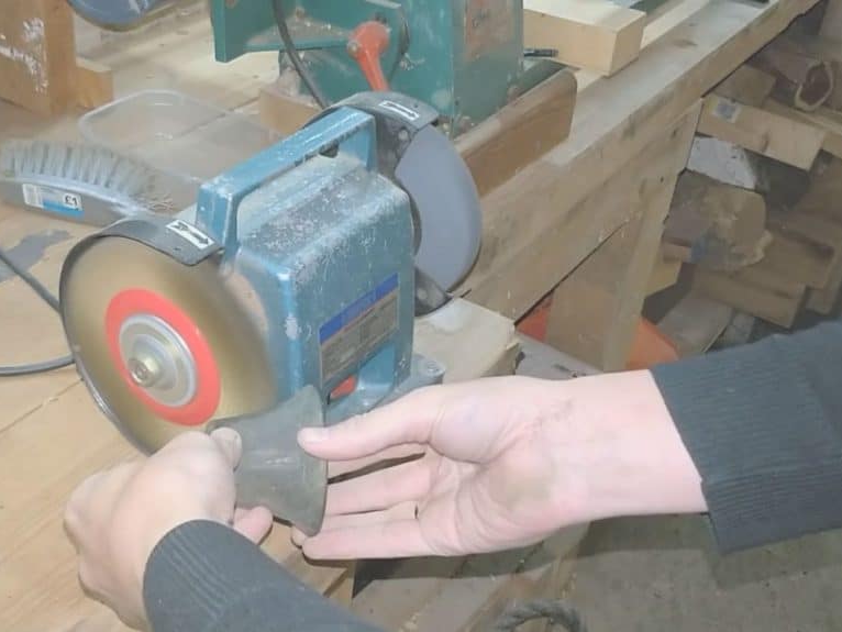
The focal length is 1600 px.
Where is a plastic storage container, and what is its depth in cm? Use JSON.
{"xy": [176, 137], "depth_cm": 160.8}
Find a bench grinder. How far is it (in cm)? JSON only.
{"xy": [279, 291], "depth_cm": 111.1}
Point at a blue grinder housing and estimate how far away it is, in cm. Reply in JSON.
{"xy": [323, 258], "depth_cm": 112.2}
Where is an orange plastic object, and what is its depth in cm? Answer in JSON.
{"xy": [639, 350], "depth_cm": 216.0}
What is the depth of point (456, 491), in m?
1.270
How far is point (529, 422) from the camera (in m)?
1.206
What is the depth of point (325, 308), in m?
1.133
